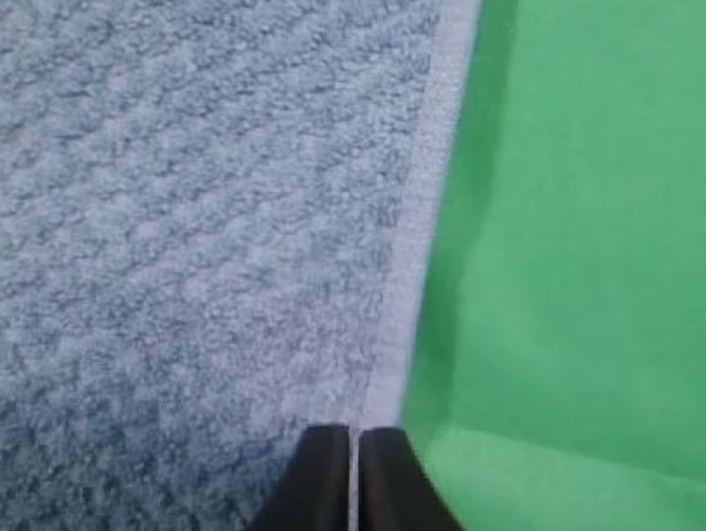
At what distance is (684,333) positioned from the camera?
0.174 meters

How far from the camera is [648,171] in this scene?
172mm

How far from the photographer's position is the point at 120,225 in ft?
0.611

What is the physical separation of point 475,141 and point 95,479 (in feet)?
0.362

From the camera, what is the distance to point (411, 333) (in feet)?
0.592

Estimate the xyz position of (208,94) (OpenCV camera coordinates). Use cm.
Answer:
(-3.1, -3.6, 18.2)

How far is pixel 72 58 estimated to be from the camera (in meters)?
0.184

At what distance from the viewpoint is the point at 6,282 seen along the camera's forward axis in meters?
0.192

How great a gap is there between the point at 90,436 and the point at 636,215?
125 mm

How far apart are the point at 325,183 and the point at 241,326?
35 mm

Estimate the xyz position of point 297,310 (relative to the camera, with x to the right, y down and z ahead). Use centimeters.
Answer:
(-1.2, 0.9, 18.3)

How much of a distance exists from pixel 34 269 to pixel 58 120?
3.3 centimetres

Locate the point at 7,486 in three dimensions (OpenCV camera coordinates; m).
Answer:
(-0.077, 0.049, 0.197)

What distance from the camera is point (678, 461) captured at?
0.178m

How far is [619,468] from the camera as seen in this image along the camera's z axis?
0.589 ft

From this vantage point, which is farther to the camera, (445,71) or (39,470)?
(39,470)

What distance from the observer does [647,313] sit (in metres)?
0.175

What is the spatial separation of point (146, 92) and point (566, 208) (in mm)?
91

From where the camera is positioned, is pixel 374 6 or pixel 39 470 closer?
pixel 374 6

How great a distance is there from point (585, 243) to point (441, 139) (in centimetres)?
3.6
